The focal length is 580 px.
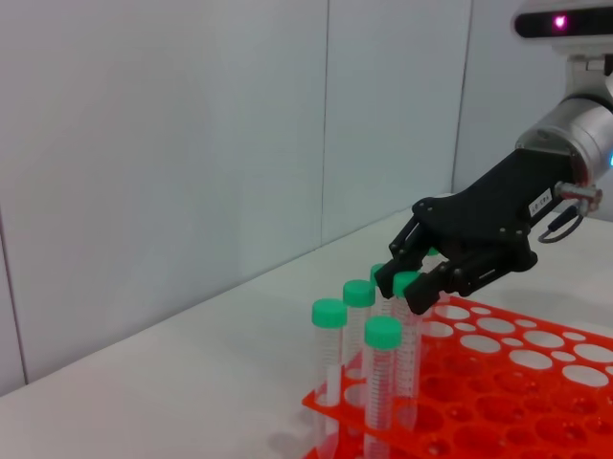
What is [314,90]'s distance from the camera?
66.5cm

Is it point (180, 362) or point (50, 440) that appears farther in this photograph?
point (180, 362)

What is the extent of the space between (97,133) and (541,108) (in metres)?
0.690

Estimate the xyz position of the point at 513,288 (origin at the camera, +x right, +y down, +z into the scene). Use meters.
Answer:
(0.238, 0.063, 0.653)

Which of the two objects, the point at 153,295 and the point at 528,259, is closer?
the point at 528,259

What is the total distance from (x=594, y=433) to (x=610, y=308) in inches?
12.00

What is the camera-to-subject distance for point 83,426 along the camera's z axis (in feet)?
1.385

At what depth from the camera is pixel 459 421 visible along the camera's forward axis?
359 millimetres

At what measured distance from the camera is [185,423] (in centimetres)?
42.7

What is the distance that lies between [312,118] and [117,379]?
0.359 meters

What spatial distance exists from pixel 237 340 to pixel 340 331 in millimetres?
208

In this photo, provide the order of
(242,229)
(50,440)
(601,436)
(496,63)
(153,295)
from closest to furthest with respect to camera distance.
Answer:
1. (601,436)
2. (50,440)
3. (153,295)
4. (242,229)
5. (496,63)

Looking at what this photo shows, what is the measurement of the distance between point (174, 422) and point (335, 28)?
1.513ft

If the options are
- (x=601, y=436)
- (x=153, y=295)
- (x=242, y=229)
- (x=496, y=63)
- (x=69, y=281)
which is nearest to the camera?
(x=601, y=436)

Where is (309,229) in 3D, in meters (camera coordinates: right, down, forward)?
(0.012, -0.004, 0.722)

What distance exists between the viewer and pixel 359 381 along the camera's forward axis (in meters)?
0.386

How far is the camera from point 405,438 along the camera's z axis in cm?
33.8

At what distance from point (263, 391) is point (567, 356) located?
0.229 metres

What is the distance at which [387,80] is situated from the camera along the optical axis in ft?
2.554

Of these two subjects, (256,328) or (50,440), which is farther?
(256,328)

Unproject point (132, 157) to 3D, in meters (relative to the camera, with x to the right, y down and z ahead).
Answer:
(-0.142, -0.064, 0.496)

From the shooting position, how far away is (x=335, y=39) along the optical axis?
672 mm

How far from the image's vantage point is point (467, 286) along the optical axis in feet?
1.181
